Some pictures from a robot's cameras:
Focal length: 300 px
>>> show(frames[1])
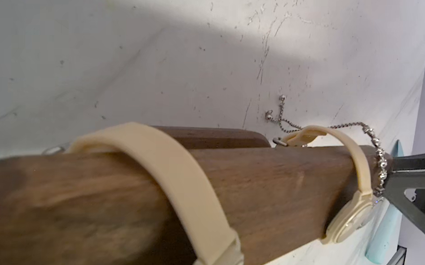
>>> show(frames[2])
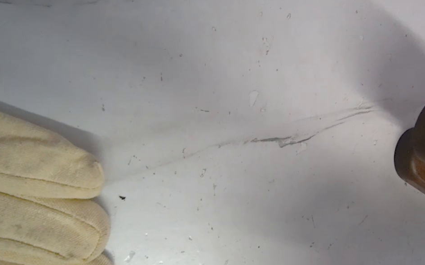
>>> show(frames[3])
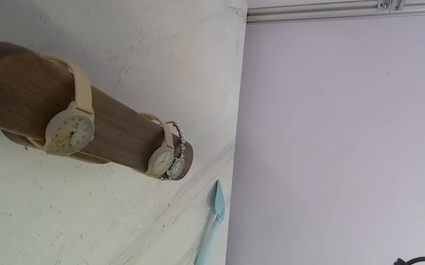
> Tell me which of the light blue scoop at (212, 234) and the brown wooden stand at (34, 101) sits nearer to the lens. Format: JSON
{"value": "brown wooden stand"}
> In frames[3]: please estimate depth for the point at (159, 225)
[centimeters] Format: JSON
{"value_cm": 50}
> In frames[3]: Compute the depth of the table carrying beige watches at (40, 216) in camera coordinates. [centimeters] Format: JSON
{"value_cm": 31}
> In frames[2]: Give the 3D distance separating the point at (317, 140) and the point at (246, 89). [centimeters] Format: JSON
{"value_cm": 7}
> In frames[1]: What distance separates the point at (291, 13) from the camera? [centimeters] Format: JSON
{"value_cm": 25}
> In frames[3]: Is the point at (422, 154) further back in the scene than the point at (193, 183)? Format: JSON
{"value": true}
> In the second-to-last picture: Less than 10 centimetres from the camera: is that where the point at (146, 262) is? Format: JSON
{"value": false}
